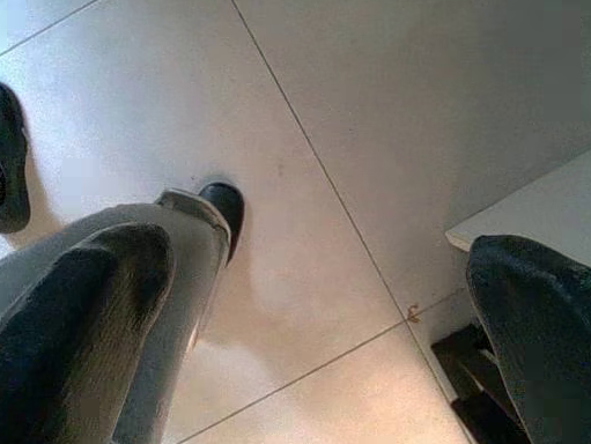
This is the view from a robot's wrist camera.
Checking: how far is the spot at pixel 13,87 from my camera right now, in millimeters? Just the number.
580
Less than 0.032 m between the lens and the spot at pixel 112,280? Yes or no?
no
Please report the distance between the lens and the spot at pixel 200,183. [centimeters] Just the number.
62.3
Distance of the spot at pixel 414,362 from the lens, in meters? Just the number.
0.688
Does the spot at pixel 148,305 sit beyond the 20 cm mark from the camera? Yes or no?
no
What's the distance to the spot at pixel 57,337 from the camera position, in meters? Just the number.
0.062
